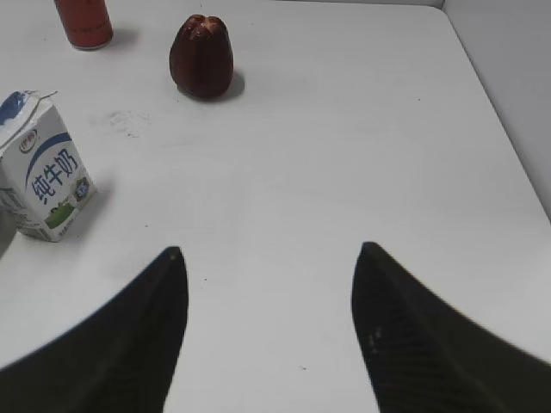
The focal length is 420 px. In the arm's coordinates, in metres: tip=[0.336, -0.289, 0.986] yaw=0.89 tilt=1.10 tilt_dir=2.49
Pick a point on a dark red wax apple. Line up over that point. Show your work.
Dark red wax apple: at (201, 56)
Spot straight below the gripper: (287, 411)
Offset right in the image ≈ -0.069 m
Offset up in the image ≈ 0.288 m
Image right, in the arm's axes = (cos(yaw), sin(yaw)) = (cos(0.89), sin(0.89)) = (0.629, 0.777)
Image up, in the arm's axes = (-sin(yaw), cos(yaw)) = (-0.777, 0.629)
Move = offset right * image right + offset up * image up = -0.069 * (0.629, 0.777) + 0.288 * (-0.777, 0.629) = (-0.267, 0.128) m
Goal = tip + move = (0.336, -0.289) + (-0.267, 0.128) = (0.069, -0.161) m
Distance to move = sqrt((-0.267)^2 + 0.128^2) = 0.296 m
Lined up before moving (within 0.02 m)? 0.296 >= 0.02, so no
